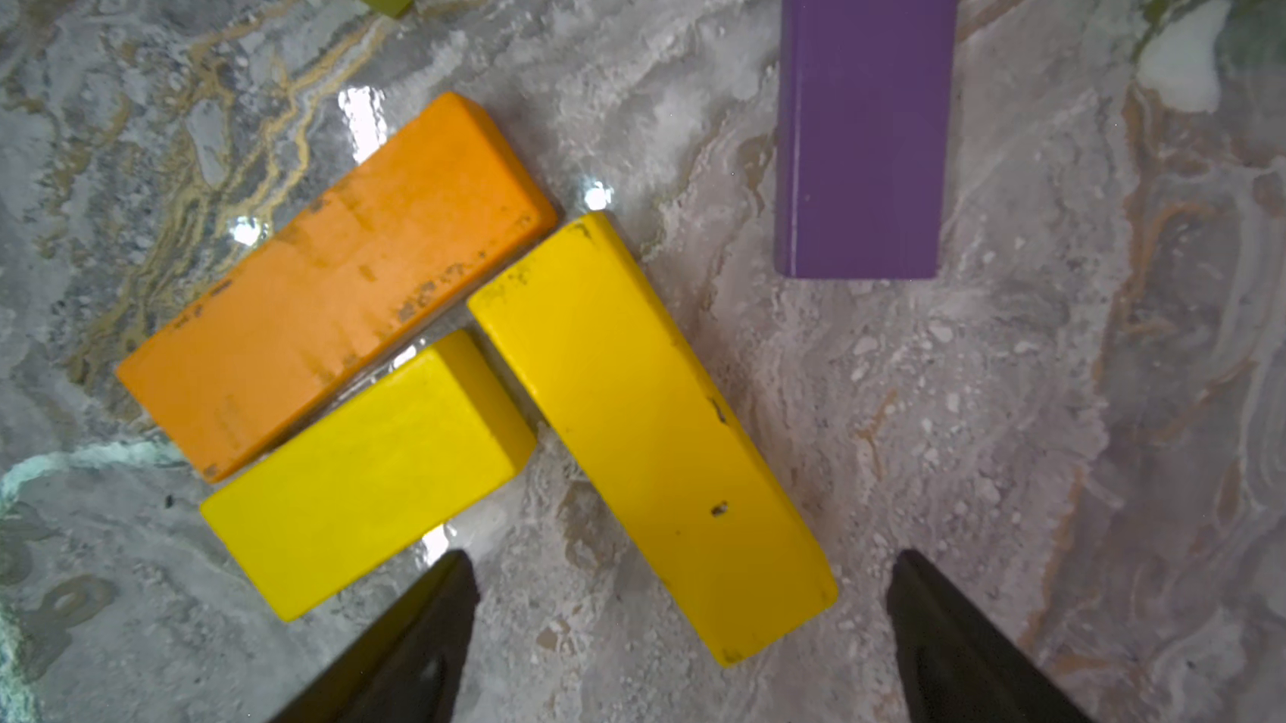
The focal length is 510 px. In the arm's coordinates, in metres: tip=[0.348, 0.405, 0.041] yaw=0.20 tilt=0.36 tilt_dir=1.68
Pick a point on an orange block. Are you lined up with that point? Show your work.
Orange block: at (334, 287)
Going straight down, the gripper lands at: (676, 548)
Offset right in the picture: about -0.065 m
Offset up in the picture: about 0.050 m
Picture right, in the arm's axes = (cos(yaw), sin(yaw)) = (cos(0.20), sin(0.20)) = (0.980, 0.199)
Picture up, in the arm's axes = (-sin(yaw), cos(yaw)) = (-0.199, 0.980)
Move = offset right * picture right + offset up * picture up = -0.065 * (0.980, 0.199) + 0.050 * (-0.199, 0.980) = (-0.074, 0.036) m
New position = tip + move = (0.348, 0.405) + (-0.074, 0.036) = (0.274, 0.441) m
Length of the move = sqrt((-0.074)^2 + 0.036^2) = 0.082 m
Lined up (within 0.02 m)? 0.082 >= 0.02, so no
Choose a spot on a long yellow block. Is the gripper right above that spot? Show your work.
Long yellow block: at (648, 434)
Going straight down, the gripper lands at: (676, 548)
Offset right in the picture: about -0.006 m
Offset up in the picture: about 0.023 m
Picture right, in the arm's axes = (cos(yaw), sin(yaw)) = (cos(0.20), sin(0.20)) = (0.980, 0.199)
Picture up, in the arm's axes = (-sin(yaw), cos(yaw)) = (-0.199, 0.980)
Move = offset right * picture right + offset up * picture up = -0.006 * (0.980, 0.199) + 0.023 * (-0.199, 0.980) = (-0.010, 0.021) m
New position = tip + move = (0.348, 0.405) + (-0.010, 0.021) = (0.338, 0.426) m
Length of the move = sqrt((-0.010)^2 + 0.021^2) = 0.023 m
Lined up (within 0.02 m)? 0.023 >= 0.02, so no
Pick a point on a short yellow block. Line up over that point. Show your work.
Short yellow block: at (366, 474)
Going straight down, the gripper lands at: (676, 548)
Offset right in the picture: about -0.062 m
Offset up in the picture: about 0.015 m
Picture right, in the arm's axes = (cos(yaw), sin(yaw)) = (cos(0.20), sin(0.20)) = (0.980, 0.199)
Picture up, in the arm's axes = (-sin(yaw), cos(yaw)) = (-0.199, 0.980)
Move = offset right * picture right + offset up * picture up = -0.062 * (0.980, 0.199) + 0.015 * (-0.199, 0.980) = (-0.064, 0.002) m
New position = tip + move = (0.348, 0.405) + (-0.064, 0.002) = (0.284, 0.407) m
Length of the move = sqrt((-0.064)^2 + 0.002^2) = 0.064 m
Already lined up (within 0.02 m)? 0.064 >= 0.02, so no
